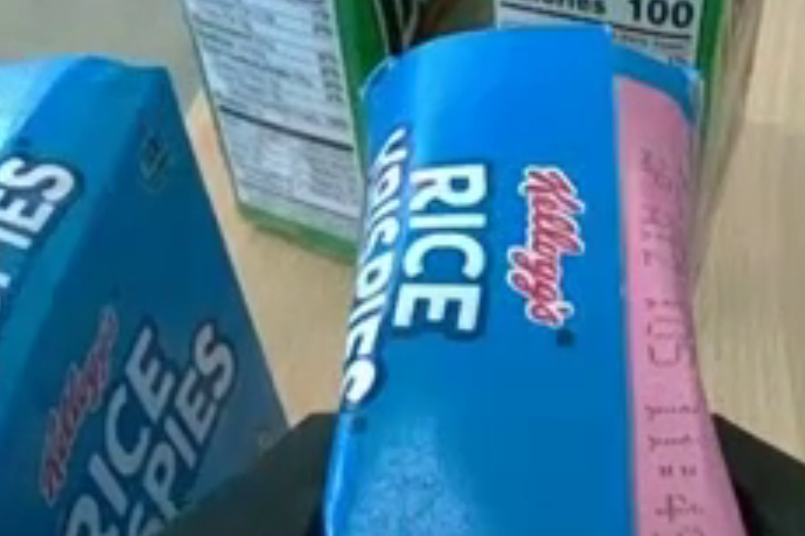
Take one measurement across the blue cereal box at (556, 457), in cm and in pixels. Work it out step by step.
Physical size ~ 2.9 cm
Opposite edges: (330, 457), (722, 457)
Size in the image = 722 - 330 = 392 px
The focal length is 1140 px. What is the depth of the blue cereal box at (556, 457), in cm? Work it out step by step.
Distance = focal length * physical size / size in the image = 1140 * 2.9 / 392 = 8.4 cm
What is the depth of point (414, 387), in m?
0.086
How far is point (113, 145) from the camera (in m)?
0.119
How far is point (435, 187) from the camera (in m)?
0.099
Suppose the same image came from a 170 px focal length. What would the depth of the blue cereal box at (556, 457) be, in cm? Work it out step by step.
Distance = focal length * physical size / size in the image = 170 * 2.9 / 392 = 1.3 cm
